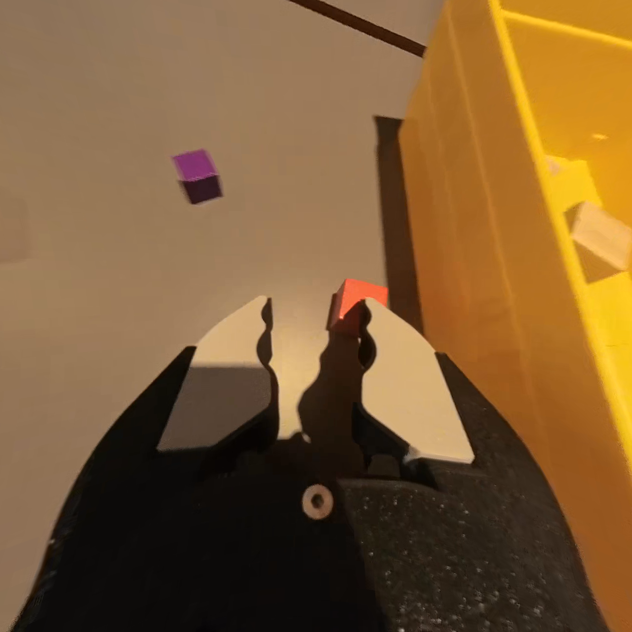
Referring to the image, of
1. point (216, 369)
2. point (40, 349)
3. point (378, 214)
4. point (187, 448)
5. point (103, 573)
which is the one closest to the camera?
point (103, 573)

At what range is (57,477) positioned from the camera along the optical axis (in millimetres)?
125

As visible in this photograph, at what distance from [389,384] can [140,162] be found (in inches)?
8.33

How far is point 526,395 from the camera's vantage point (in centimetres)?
8.2

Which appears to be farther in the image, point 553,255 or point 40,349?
point 40,349

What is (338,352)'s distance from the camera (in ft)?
0.540

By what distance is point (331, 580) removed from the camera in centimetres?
4.0

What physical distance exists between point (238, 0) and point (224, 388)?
34.7cm

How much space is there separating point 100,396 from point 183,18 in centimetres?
30.1

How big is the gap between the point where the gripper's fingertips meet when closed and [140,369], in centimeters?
10.3

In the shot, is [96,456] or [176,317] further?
[176,317]

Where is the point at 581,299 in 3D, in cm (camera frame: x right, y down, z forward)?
(7.2, -0.4, 7.2)

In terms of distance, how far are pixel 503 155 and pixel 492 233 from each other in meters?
0.030

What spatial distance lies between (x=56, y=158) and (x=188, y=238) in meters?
0.098

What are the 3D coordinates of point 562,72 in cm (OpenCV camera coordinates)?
(17.1, -16.9, 18.4)

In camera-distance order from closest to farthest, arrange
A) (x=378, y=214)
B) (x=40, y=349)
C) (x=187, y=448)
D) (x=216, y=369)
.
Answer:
1. (x=187, y=448)
2. (x=216, y=369)
3. (x=40, y=349)
4. (x=378, y=214)

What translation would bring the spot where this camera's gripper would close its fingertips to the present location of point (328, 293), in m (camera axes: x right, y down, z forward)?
(0.009, -0.004, 0.031)

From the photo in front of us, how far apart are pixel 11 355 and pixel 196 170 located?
0.139 m

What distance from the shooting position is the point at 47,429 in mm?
130

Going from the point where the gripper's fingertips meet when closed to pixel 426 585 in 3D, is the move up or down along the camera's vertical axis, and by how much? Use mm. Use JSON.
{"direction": "down", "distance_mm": 51}

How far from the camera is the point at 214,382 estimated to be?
77 mm

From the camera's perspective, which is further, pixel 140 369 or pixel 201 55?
pixel 201 55

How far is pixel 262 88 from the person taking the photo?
0.214m

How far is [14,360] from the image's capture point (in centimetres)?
13.6

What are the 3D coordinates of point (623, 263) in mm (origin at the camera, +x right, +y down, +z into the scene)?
(195, -33, 168)

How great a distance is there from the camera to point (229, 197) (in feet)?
0.597

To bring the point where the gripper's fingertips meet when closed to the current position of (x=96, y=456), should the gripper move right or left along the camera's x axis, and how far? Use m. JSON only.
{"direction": "left", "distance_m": 0.049}
